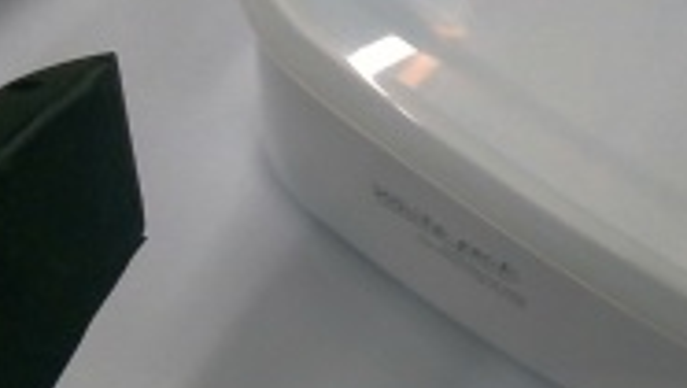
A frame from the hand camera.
Looking through the camera, the point at <541, 363> is about 149 mm away.
The range from the camera to the point at <352, 304> is 156 mm.
The point at <349, 334> lies at roughly 154 mm from the camera.
The estimated depth of the point at <345, 290> from the camera is 157 mm.
The camera depth at the point at <349, 238> is 159 mm.
The distance of the point at <12, 64> from the point at <349, 238> is about 79 mm.
